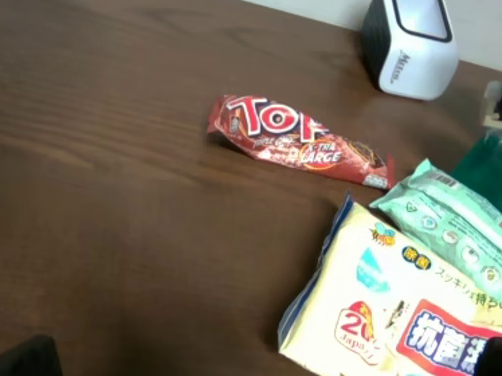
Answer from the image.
Question: Is the red wrapper located at (278, 134)'s width under 3.2 inches? (Y/N)
Answer: Y

Question: Say the depth of the bottle located at (501, 167). Measure in inches. Round it.
Answer: 13

Question: Before I go further, how long is the red wrapper located at (278, 134) in inches? Round it.
Answer: 6

